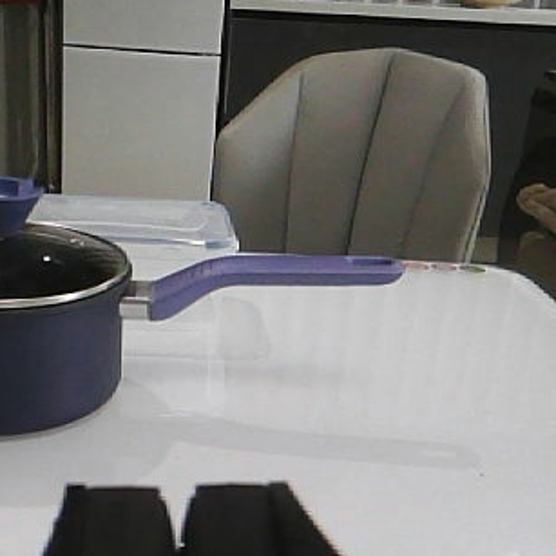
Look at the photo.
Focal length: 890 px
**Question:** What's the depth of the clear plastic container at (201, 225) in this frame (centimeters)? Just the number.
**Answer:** 74.3

